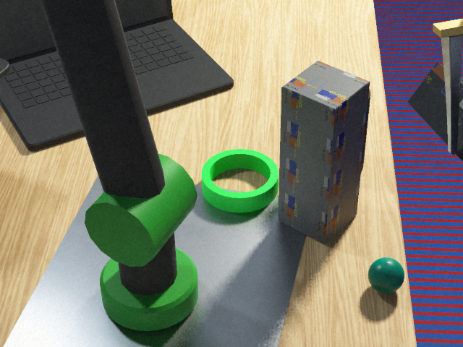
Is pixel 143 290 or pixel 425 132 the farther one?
pixel 425 132

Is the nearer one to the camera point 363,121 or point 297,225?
point 363,121

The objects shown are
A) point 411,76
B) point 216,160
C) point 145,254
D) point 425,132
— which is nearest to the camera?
point 145,254

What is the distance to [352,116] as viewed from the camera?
99.0 centimetres

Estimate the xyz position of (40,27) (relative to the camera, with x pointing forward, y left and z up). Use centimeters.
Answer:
(136.0, 28.3, 21.7)

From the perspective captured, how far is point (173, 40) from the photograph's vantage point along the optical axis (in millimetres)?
1410

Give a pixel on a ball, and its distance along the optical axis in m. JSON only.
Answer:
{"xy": [385, 275], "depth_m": 0.987}

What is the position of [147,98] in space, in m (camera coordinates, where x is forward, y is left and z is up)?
(1.290, 0.119, 0.106)

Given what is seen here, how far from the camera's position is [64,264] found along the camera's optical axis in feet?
3.455

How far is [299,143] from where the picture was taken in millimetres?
1011

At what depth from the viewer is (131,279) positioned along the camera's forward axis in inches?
37.70

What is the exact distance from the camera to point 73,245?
3.536ft

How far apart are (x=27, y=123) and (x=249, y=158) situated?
31.5 centimetres

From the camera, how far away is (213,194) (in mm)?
1117

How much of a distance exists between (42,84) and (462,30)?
0.821 metres

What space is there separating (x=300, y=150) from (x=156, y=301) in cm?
23.0

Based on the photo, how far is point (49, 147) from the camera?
4.019 ft

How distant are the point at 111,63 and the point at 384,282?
39.0cm
